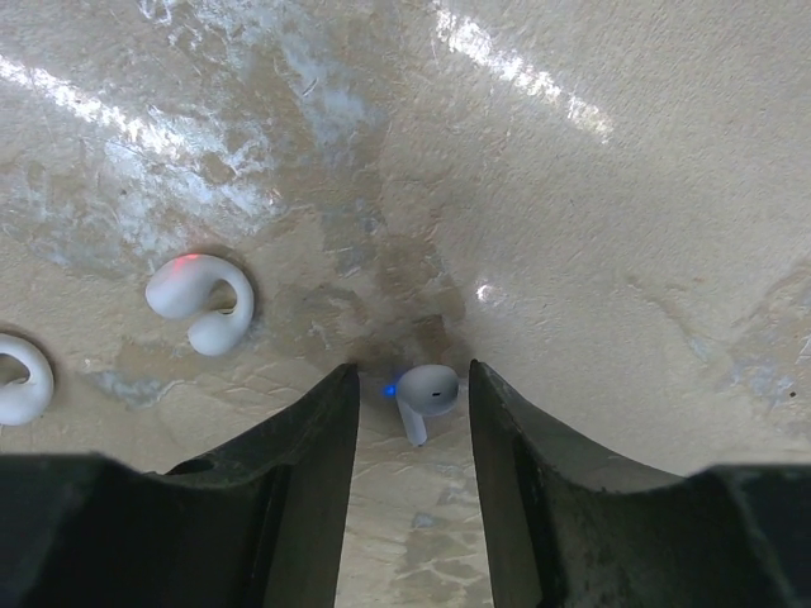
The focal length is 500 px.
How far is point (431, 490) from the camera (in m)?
0.177
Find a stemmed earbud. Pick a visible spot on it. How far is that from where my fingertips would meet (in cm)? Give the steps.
Where the fingertips would meet: pixel (410, 371), depth ≈ 14.9 cm
Stemmed earbud: pixel (179, 290), depth ≈ 12.0 cm
Ahead = object depth − fingertip depth = 12.0 − 14.9 = -2.9 cm
Right of the fingertips ≈ -5.6 cm
Down from the fingertips ≈ -2.3 cm
Straight-line distance = √(ahead² + right² + down²) = √((-2.9)² + (-5.6)² + (-2.3)²) = 6.7 cm
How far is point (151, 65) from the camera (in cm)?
10.9
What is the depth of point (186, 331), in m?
0.140
